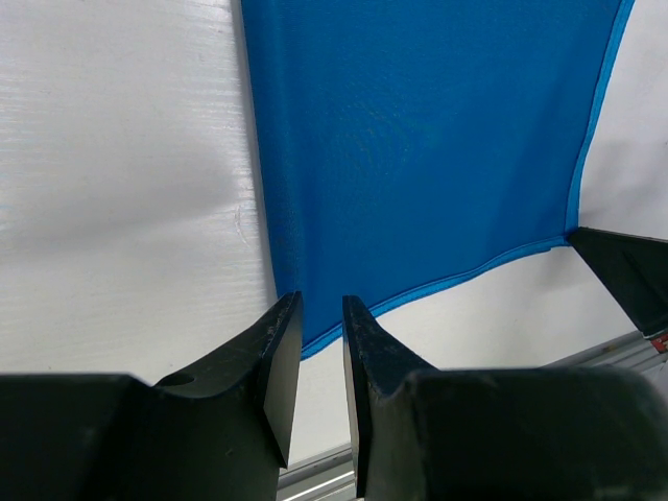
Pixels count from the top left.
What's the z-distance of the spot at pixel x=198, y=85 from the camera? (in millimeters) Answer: Around 156 millimeters.
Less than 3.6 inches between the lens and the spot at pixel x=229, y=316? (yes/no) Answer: No.
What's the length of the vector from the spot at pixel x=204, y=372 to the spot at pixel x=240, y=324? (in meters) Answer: Around 0.140 meters.
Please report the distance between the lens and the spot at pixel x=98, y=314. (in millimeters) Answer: Around 175 millimeters.
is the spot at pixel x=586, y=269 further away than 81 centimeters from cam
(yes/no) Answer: No.
